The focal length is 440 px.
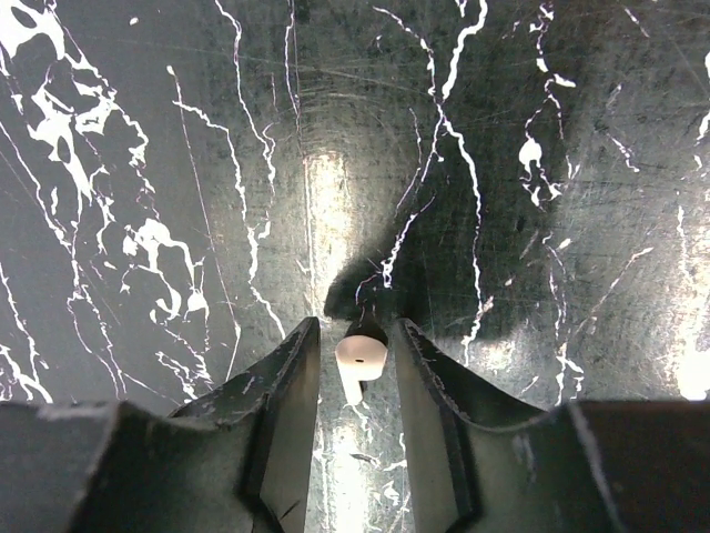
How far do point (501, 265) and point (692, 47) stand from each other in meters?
0.070

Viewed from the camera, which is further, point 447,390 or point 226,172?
point 226,172

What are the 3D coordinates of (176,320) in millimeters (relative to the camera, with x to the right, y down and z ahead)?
(-75, 20, 178)

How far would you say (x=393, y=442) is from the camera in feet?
0.569

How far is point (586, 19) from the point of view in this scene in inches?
4.15

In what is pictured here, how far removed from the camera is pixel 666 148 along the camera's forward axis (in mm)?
111

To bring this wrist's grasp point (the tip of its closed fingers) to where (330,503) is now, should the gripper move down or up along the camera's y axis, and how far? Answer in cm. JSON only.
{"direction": "down", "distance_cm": 8.7}

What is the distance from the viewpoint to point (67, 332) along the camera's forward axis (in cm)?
19.9

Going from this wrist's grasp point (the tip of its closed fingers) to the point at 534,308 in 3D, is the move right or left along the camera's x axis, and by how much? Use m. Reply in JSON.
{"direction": "right", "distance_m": 0.057}

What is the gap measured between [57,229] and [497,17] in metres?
0.179

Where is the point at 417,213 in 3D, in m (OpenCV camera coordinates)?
(0.018, -0.018, 0.135)

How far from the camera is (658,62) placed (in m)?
0.105

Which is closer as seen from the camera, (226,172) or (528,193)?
(528,193)

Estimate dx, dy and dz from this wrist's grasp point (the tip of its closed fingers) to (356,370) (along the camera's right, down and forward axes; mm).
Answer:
(1, 15, 4)

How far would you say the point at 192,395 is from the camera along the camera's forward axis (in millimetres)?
194

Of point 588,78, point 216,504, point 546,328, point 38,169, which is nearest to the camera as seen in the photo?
point 216,504

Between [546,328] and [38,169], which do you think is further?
[38,169]

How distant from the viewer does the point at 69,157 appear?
0.529ft

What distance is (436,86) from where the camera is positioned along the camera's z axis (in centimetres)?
12.0

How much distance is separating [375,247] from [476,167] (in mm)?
40

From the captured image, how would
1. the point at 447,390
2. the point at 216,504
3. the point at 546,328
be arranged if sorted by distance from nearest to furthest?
the point at 216,504 < the point at 447,390 < the point at 546,328

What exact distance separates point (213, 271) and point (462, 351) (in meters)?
0.096

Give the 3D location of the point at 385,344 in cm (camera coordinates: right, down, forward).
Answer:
(0.9, 2.6, 15.6)

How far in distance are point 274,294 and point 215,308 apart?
27mm

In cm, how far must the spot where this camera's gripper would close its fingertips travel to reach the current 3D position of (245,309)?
4.6

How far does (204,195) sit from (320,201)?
0.141 ft

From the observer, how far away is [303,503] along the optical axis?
11.1 centimetres
